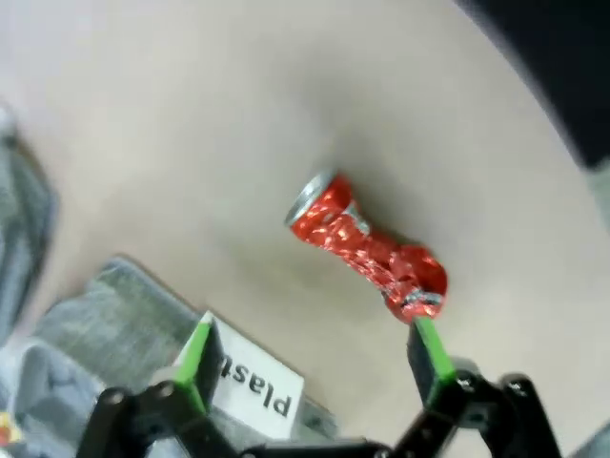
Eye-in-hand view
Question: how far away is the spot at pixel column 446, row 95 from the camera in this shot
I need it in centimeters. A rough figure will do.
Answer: 23cm

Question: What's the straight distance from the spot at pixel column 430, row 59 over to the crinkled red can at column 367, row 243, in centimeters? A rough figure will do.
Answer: 14cm

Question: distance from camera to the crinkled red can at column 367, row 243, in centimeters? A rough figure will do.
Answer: 21cm

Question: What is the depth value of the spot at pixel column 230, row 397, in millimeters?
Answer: 235mm

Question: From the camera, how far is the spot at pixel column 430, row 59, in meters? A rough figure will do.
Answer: 0.22m

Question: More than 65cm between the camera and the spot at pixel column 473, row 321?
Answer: no

